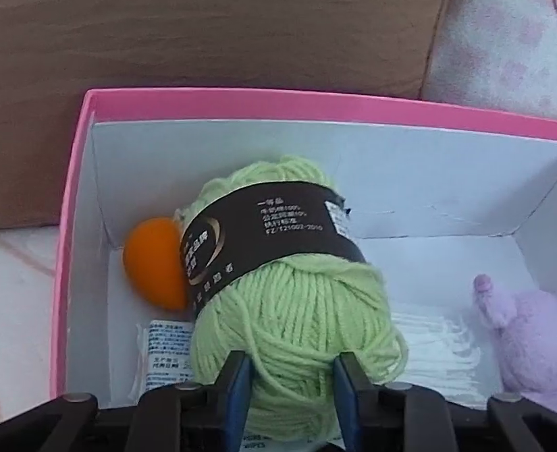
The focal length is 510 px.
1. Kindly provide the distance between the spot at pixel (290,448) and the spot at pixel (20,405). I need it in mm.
128 mm.
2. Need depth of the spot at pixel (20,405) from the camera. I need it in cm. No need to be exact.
20 cm.
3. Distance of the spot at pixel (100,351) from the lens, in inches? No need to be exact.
8 in.
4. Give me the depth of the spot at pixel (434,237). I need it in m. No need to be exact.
0.32 m.
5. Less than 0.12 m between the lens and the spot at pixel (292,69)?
No.
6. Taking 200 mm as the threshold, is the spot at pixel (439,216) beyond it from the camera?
Yes.
